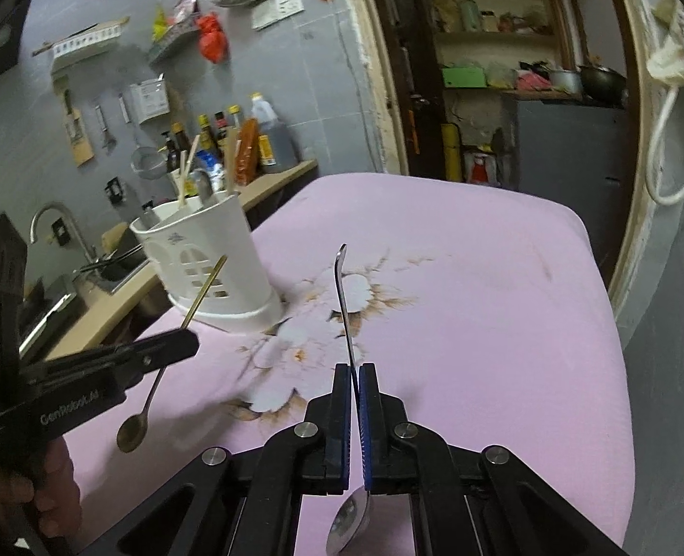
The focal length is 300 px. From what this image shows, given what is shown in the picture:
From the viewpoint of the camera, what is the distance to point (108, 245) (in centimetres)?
69.4

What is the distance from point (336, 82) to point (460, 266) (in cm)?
64.8

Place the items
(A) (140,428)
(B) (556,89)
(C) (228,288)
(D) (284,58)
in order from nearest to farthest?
(A) (140,428)
(C) (228,288)
(D) (284,58)
(B) (556,89)

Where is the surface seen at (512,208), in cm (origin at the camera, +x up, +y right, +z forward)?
(9.9, 23.3, 34.7)

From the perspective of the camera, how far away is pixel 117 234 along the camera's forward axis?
0.72 metres

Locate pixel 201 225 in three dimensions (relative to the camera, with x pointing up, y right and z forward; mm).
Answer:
(43, -113, 215)

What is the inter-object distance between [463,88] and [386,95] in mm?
1241

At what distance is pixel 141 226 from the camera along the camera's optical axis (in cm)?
29.9

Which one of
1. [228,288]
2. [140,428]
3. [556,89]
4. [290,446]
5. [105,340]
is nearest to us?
[290,446]

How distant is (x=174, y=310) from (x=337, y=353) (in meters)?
0.24

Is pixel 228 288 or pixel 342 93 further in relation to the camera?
pixel 342 93

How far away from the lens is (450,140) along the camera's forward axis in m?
1.45

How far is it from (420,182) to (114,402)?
0.49 meters

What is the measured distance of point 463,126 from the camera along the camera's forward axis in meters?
1.61

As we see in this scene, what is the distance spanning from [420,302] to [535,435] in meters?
0.15

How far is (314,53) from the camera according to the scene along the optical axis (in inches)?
24.31

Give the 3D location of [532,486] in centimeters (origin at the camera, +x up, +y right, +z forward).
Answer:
(-4.7, 4.3, 4.3)

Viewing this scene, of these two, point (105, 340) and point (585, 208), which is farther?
point (585, 208)

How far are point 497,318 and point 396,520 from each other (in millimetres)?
168

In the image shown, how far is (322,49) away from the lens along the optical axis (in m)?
0.60

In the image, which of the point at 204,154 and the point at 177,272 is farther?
the point at 204,154

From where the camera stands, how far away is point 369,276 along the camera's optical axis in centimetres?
29.6

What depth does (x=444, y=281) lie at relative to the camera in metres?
0.26
